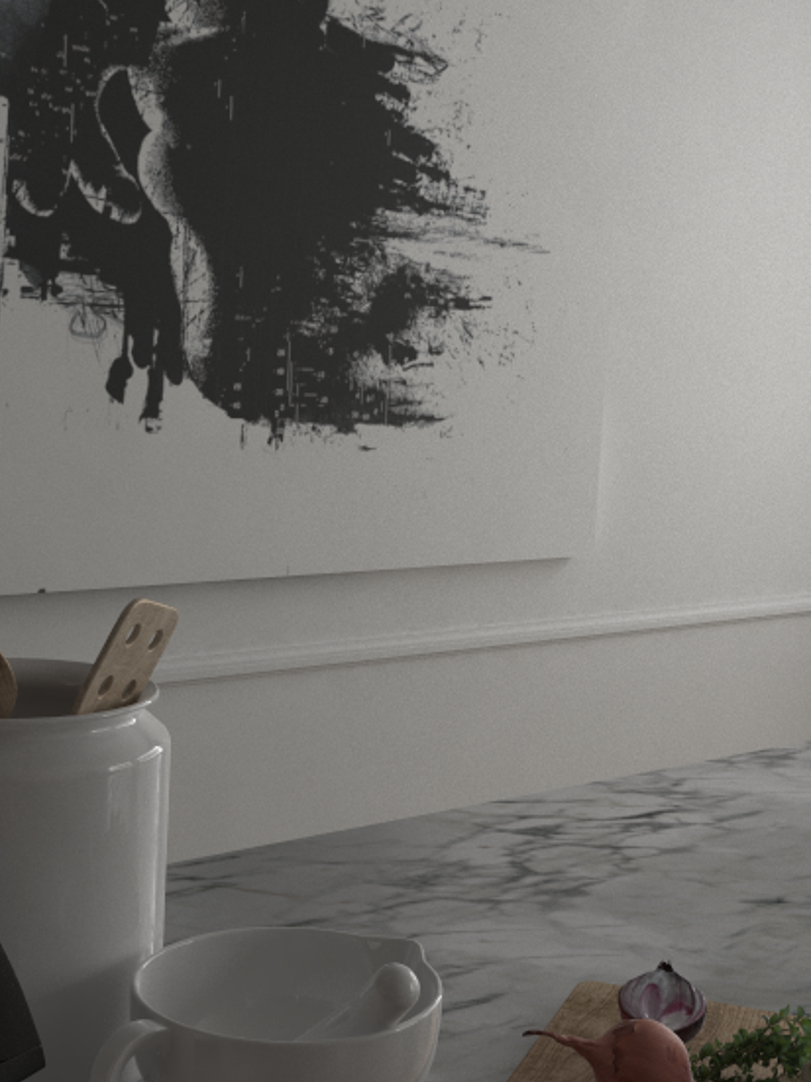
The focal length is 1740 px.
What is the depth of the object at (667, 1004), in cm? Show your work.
Edge pixels: (620, 987), (704, 1017)
True span ≈ 5.1 cm
Span in the image = sqrt((704 - 620)^2 + (1017 - 987)^2) = 89 px
Distance from the camera = focal length * true span / span in the image = 1740 * 5.1 / 89 = 99.7 cm
